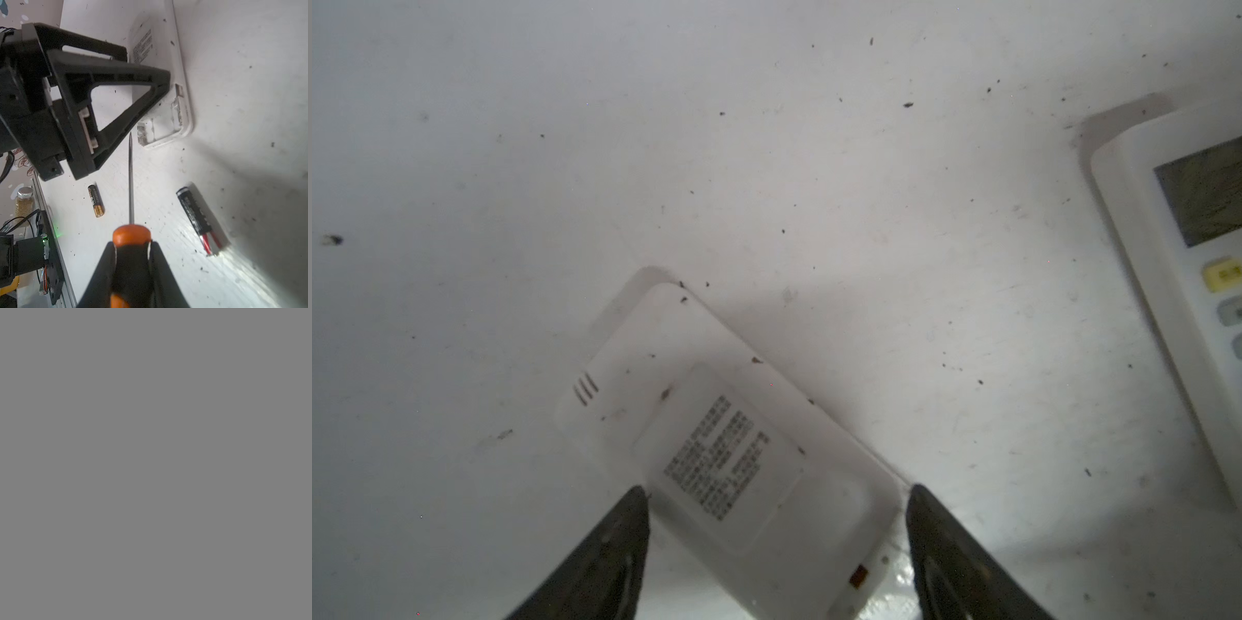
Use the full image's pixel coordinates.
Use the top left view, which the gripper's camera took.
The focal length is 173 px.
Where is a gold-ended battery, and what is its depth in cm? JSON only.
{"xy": [96, 200], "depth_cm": 23.5}
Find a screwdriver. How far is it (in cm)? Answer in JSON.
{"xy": [131, 234], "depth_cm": 8.4}
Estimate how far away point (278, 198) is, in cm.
8.8
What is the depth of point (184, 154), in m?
0.132
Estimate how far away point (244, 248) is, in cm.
9.9
